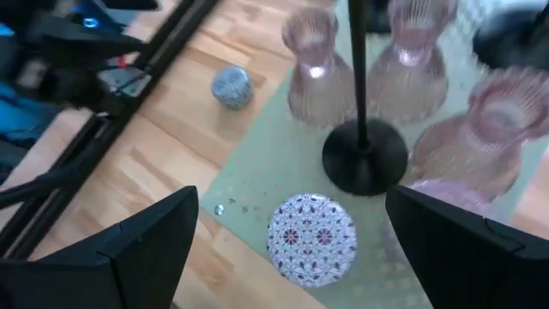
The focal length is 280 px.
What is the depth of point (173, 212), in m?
0.083
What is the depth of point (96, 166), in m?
0.511
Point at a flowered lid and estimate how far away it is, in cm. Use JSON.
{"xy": [311, 241], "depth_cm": 18.6}
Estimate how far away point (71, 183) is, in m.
0.495
